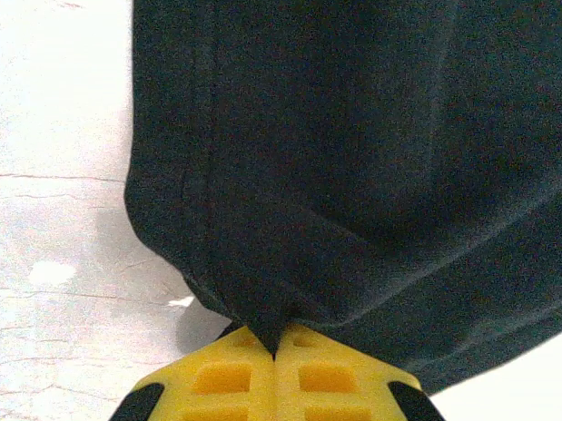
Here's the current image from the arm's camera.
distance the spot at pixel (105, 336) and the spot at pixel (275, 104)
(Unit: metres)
Best guess: 0.10 metres.
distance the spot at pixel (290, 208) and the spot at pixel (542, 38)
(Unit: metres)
Best guess: 0.12 metres.
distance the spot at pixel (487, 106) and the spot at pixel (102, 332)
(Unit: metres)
Best guess: 0.16 metres.
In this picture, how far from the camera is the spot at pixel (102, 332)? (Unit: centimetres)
Maybe 12 centimetres.
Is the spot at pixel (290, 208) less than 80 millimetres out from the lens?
no
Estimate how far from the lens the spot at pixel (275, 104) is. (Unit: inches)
Depth: 5 inches.
